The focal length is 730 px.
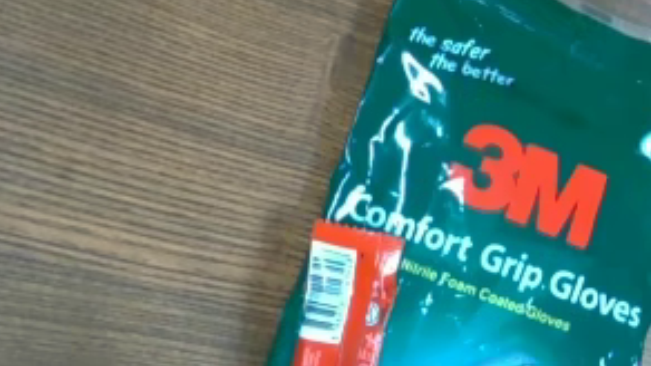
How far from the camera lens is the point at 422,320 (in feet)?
0.836

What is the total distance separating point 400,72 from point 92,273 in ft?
0.409

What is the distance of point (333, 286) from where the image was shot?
24.1cm

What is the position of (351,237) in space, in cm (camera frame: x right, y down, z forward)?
(0.8, 1.9, 24.6)

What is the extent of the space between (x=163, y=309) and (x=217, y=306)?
1.9 cm

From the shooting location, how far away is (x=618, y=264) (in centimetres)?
26.7

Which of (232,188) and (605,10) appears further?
(605,10)

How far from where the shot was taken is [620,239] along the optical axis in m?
0.268

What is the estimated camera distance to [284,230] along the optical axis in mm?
254

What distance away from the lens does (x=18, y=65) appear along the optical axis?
0.216 metres

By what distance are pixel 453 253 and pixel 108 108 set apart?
127 mm

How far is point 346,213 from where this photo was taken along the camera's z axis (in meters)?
0.253

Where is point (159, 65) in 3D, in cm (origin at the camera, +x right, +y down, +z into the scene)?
(-5.4, -3.8, 23.4)

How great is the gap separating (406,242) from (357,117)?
0.153 feet

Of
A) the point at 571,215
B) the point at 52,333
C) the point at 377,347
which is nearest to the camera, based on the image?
the point at 52,333

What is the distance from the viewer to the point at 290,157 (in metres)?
0.255

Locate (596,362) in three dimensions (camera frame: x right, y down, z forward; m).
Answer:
(0.097, 0.065, 0.262)

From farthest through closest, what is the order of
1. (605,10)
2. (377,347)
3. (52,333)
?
(605,10) > (377,347) > (52,333)

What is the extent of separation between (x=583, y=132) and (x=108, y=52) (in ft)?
0.558

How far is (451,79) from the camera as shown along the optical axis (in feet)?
0.853

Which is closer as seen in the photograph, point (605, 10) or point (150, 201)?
point (150, 201)

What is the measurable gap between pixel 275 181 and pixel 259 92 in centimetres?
3.1

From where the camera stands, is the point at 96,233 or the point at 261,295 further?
the point at 261,295
